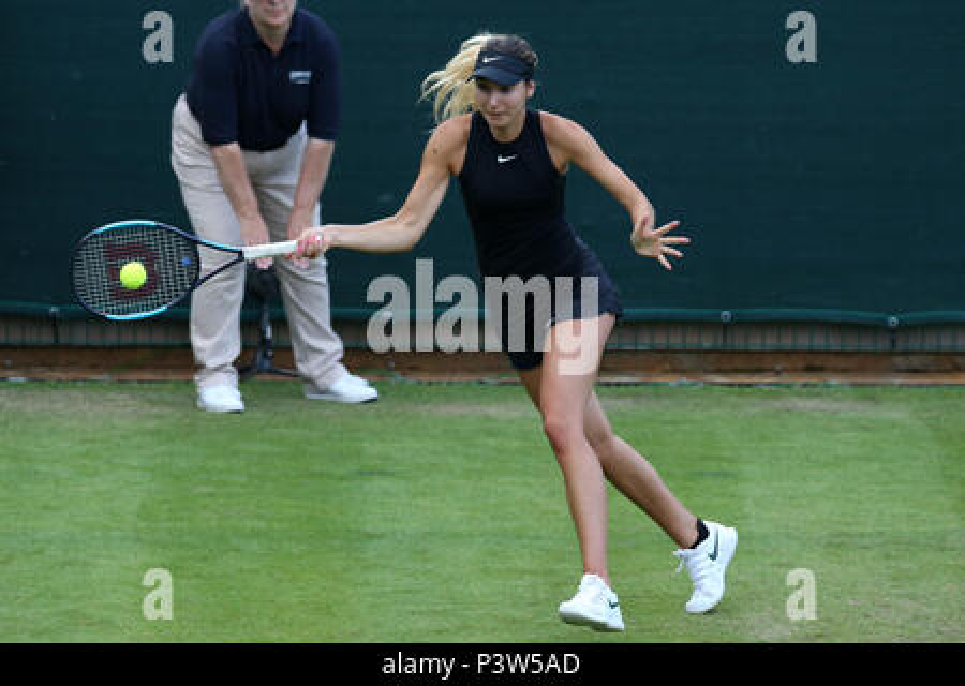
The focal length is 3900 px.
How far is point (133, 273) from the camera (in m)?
11.977
